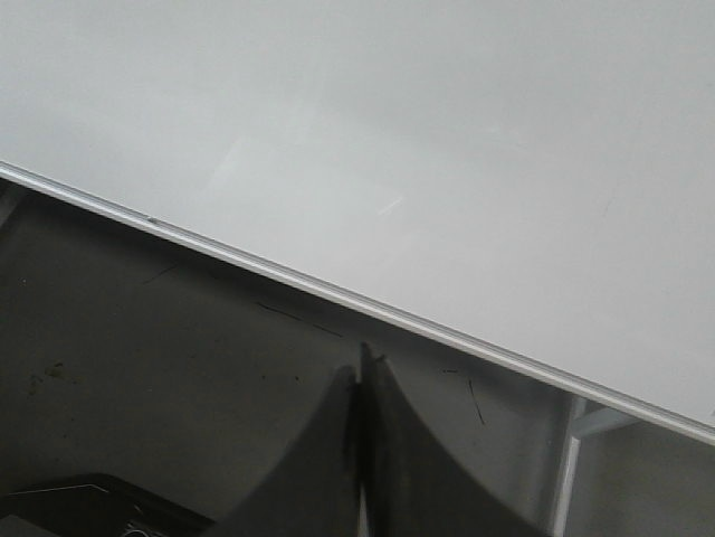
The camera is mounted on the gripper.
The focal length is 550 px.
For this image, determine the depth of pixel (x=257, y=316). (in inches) Looks like 46.1 inches.
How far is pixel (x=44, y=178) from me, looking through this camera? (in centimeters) Looks like 51.5 centimeters.
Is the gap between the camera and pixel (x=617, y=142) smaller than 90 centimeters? yes
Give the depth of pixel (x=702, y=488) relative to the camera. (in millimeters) Maybe 1094 millimeters.
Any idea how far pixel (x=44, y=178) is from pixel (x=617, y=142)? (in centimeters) Close to 48.3 centimeters.
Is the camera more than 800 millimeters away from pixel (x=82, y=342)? yes
